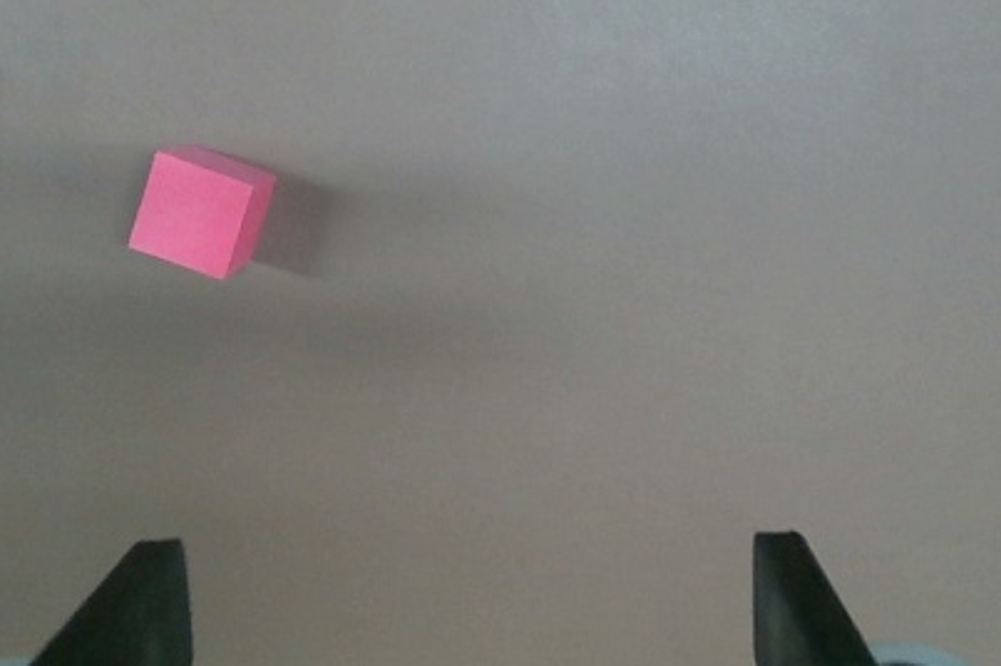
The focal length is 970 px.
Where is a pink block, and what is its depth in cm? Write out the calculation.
Pixel: (202, 207)
Edge pixels: (145, 191), (258, 229)
Size in pixels = sqrt((258 - 145)^2 + (229 - 191)^2) = 119 px
Physical size ≈ 6.8 cm
Distance = focal length * physical size / size in pixels = 970 * 6.8 / 119 = 55.4 cm
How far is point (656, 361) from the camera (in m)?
0.638
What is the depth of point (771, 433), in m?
0.646
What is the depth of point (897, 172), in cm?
61.9
